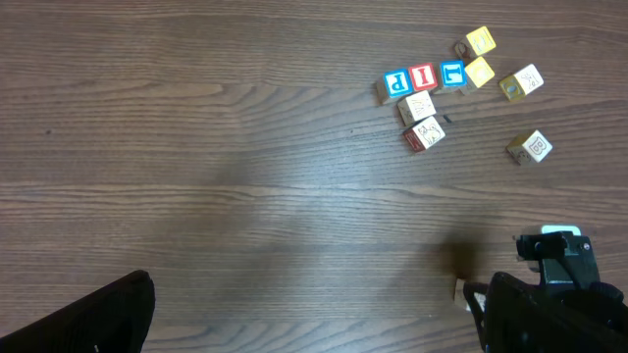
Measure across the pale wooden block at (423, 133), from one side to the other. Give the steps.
True size ≈ 3.0 cm
Edge pixels: (417, 124), (431, 145)
Size in the image = √((431 - 417)² + (145 - 124)²) = 25 px
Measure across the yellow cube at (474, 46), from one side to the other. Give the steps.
True size ≈ 3.0 cm
Edge pixels: (468, 33), (479, 55)
Size in the image = √((479 - 468)² + (55 - 33)²) = 25 px
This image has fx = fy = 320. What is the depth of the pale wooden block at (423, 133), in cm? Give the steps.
Depth = focal length × true size / size in the image = 320 × 3.0 / 25 = 38.4 cm
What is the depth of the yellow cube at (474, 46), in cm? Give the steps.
Depth = focal length × true size / size in the image = 320 × 3.0 / 25 = 38.4 cm
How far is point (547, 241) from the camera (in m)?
0.270
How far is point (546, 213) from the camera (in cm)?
41.7
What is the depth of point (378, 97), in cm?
40.4
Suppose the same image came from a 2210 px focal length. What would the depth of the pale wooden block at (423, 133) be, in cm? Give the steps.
Depth = focal length × true size / size in the image = 2210 × 3.0 / 25 = 265.2 cm
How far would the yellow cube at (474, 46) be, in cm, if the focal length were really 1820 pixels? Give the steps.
Depth = focal length × true size / size in the image = 1820 × 3.0 / 25 = 218.4 cm
